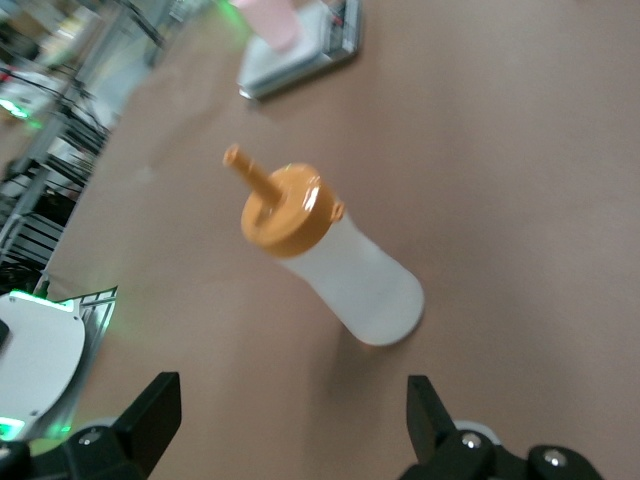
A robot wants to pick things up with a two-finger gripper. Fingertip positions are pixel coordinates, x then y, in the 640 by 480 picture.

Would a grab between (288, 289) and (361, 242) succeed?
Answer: No

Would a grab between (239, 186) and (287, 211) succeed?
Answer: Yes

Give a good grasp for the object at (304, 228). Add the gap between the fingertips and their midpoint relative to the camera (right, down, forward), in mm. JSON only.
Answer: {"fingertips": [[233, 219], [306, 165]], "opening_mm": 49, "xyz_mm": [-28, -26, 205]}

